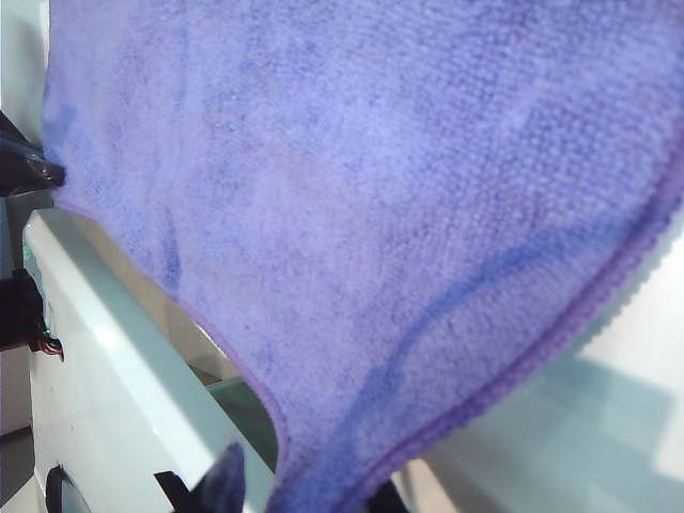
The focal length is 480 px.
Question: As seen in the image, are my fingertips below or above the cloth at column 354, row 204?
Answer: below

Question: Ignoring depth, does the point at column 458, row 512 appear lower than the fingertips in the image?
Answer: yes

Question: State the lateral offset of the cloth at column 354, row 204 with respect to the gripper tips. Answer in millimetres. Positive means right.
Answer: 9

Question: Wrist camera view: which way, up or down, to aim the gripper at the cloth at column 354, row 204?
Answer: up

